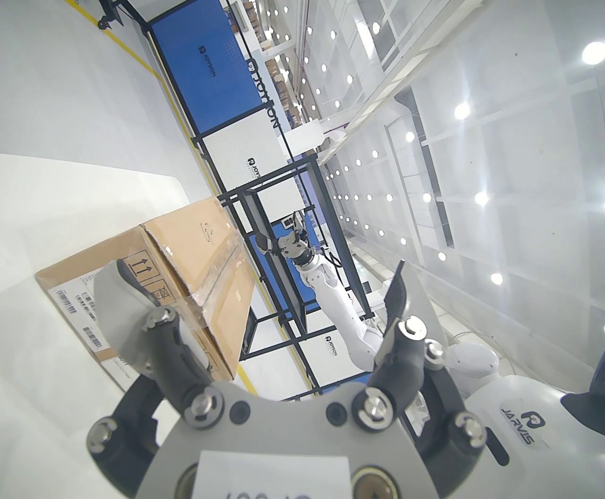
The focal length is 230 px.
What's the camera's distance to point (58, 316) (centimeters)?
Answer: 26.0 cm
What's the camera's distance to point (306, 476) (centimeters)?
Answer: 4.7 cm
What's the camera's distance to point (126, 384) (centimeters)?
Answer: 30.9 cm
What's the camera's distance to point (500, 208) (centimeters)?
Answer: 349.4 cm
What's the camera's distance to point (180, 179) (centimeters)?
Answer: 224.3 cm
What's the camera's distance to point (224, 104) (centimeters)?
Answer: 282.3 cm
